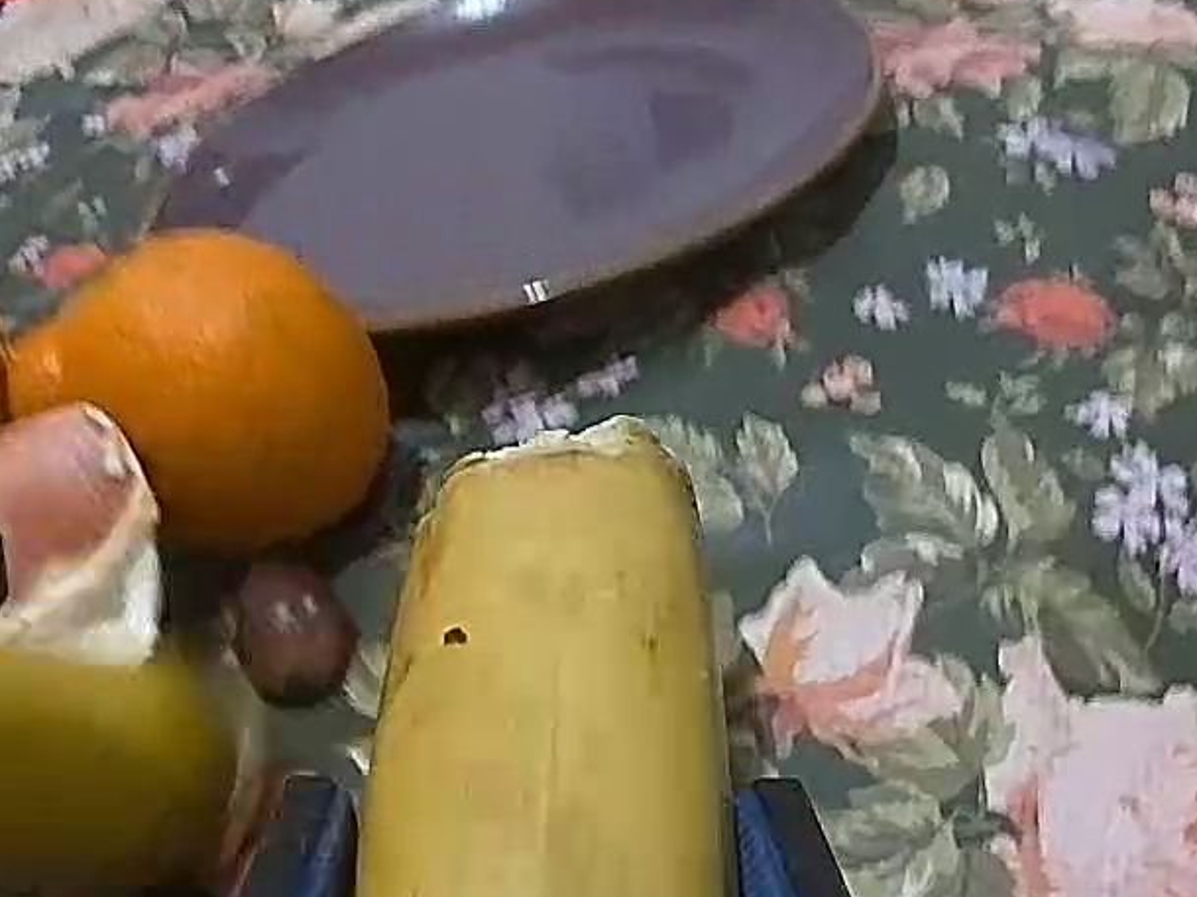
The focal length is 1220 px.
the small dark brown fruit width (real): 2.0 cm
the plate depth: 31.4 cm
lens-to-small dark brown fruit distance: 19.9 cm
